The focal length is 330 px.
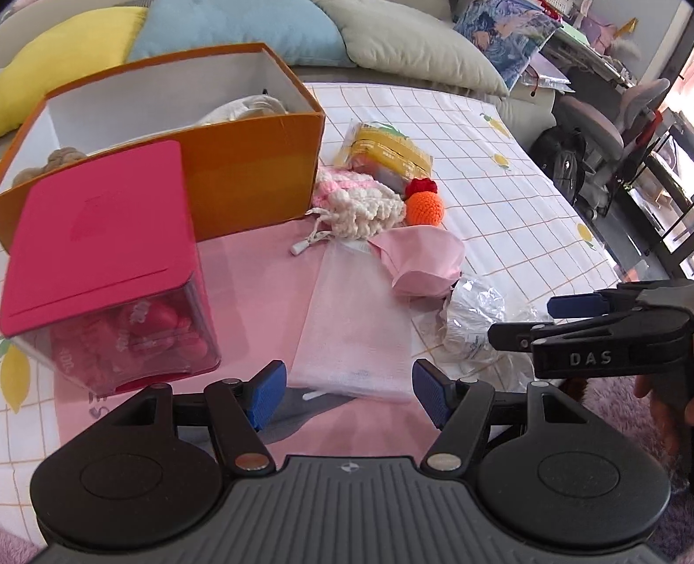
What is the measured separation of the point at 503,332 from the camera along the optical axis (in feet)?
0.634

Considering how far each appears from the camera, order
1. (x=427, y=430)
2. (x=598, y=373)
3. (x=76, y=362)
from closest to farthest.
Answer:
(x=598, y=373), (x=76, y=362), (x=427, y=430)

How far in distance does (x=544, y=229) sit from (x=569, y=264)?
0.064 meters

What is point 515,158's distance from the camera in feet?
1.682

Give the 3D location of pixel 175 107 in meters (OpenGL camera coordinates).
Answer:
(-0.219, 0.225, -0.334)

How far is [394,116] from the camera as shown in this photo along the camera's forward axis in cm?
48.2

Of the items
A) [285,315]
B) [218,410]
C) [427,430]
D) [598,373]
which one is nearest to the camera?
[218,410]

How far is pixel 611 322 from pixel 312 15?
70.8cm

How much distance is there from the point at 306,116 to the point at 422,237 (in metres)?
0.136

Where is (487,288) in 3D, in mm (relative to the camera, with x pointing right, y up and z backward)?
(117, -5, -254)

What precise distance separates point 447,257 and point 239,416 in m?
0.222

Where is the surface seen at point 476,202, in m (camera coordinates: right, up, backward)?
(0.169, 0.105, -0.398)

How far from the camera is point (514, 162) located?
49.9 centimetres

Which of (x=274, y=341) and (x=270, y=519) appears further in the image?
(x=274, y=341)

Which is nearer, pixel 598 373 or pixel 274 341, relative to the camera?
pixel 598 373

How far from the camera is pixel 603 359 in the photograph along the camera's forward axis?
116mm

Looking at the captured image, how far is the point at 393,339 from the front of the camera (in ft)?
0.864

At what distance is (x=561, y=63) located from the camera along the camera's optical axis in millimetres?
1159

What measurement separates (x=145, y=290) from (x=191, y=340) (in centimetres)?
6.6

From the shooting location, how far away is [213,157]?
0.687 ft

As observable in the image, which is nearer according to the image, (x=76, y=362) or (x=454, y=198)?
(x=76, y=362)

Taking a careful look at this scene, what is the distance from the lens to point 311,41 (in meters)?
0.479

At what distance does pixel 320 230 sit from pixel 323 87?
0.324 metres
